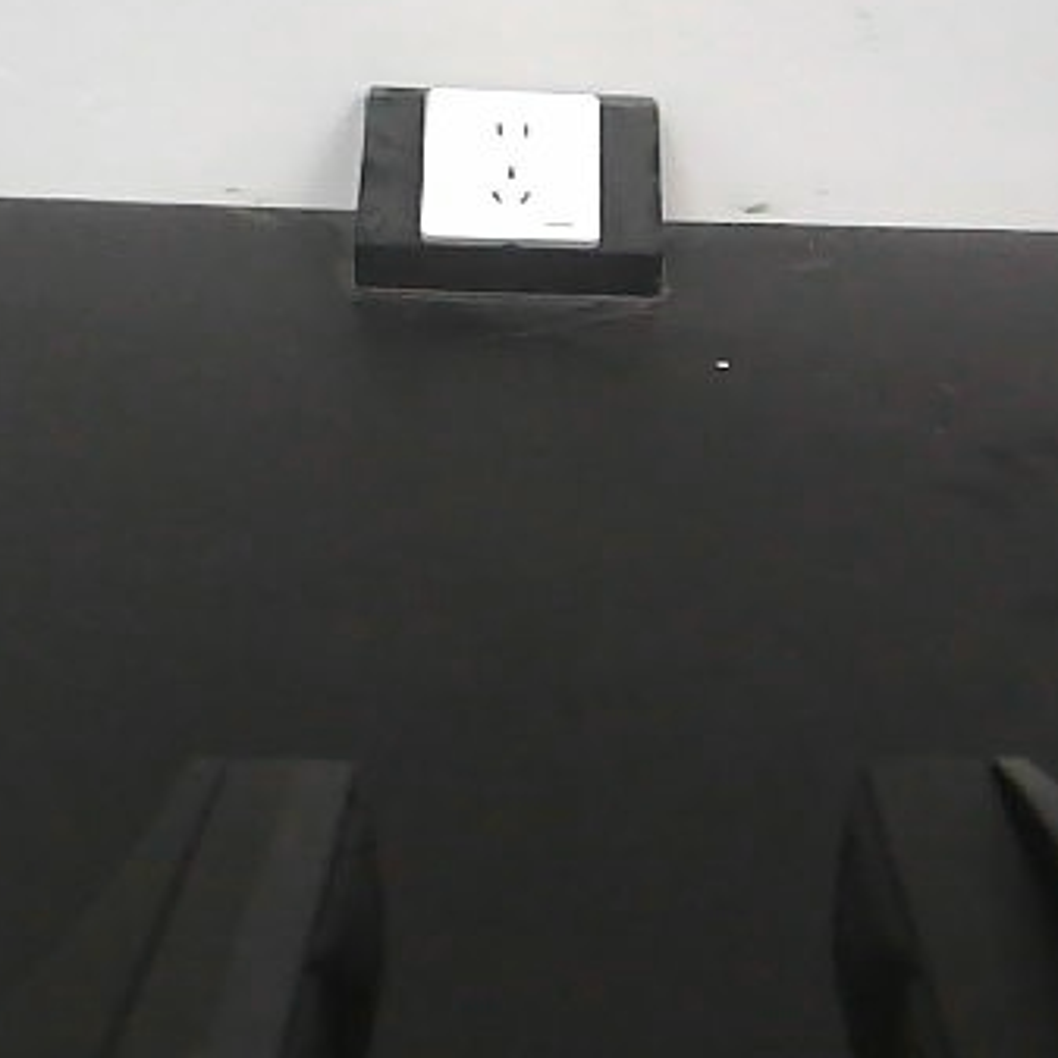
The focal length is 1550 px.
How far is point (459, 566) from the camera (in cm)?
56.7
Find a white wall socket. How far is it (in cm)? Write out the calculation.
Location: (510, 155)
Opposite edges: (425, 165), (601, 169)
Size in pixels = sqrt((601 - 425)^2 + (169 - 165)^2) = 176 px
Physical size: about 8.6 cm
Depth = focal length * physical size / size in pixels = 1550 * 8.6 / 176 = 75.7 cm
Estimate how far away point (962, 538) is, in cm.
59.9
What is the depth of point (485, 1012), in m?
0.41
